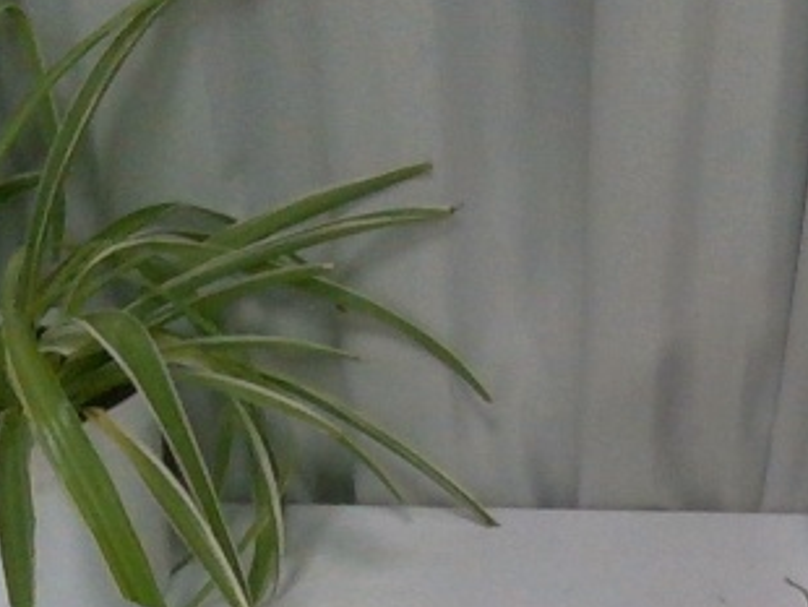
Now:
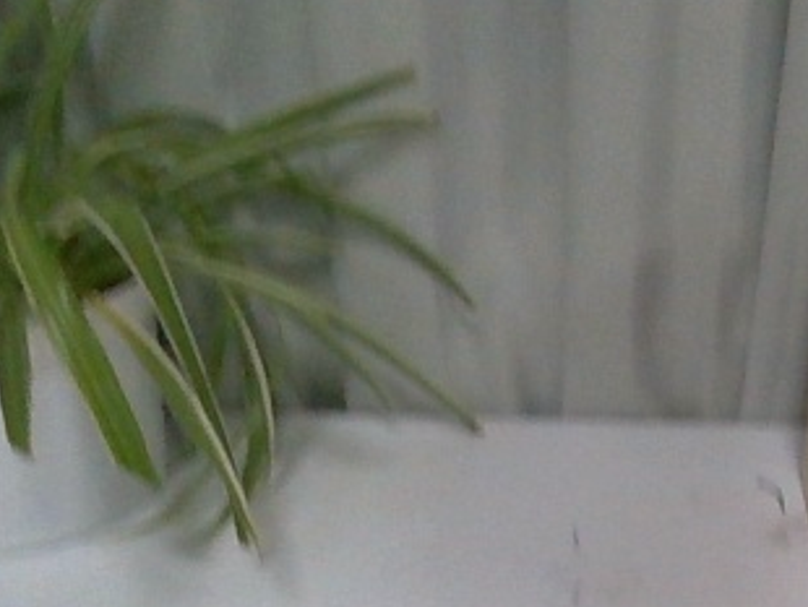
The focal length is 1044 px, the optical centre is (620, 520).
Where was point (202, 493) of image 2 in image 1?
[206, 603]
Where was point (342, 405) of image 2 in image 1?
[352, 497]
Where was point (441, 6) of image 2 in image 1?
[459, 99]
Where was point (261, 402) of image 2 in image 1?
[270, 504]
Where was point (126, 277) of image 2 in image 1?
[128, 390]
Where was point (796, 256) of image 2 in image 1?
out of view
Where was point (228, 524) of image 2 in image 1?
out of view
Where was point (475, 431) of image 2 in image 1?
[490, 525]
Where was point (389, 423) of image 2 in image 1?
[400, 514]
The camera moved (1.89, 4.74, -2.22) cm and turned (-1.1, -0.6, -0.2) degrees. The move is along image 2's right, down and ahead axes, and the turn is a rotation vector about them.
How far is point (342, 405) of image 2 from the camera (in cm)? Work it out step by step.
Match in image 1: (352, 497)
Lens distortion: small
Corrected for the turn = (352, 497) rotated by (1.1, 0.6, 0.2) degrees = (364, 476)
Shift in y = 476 - 405 = 71 px
Pixels from centre = 476 - 520 = -44 px
Depth = (focal length × move down - pixels from centre × move ahead) / shift = (1044 × 4.74 - (-44) × (-2.22)) / 71 = (4948.56 - 97.68) / 71 = 4850.88 / 71 = 68.3 cm
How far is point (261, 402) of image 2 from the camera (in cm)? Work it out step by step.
Match in image 1: (270, 504)
Lens distortion: small
Corrected for the turn = (270, 504) rotated by (1.1, 0.6, 0.2) degrees = (282, 483)
Shift in y = 483 - 402 = 81 px
Pixels from centre = 483 - 520 = -37 px
Depth = (focal length × move down - pixels from centre × move ahead) / shift = (1044 × 4.74 - (-37) × (-2.22)) / 81 = (4948.56 - 82.14) / 81 = 4866.42 / 81 = 60.1 cm
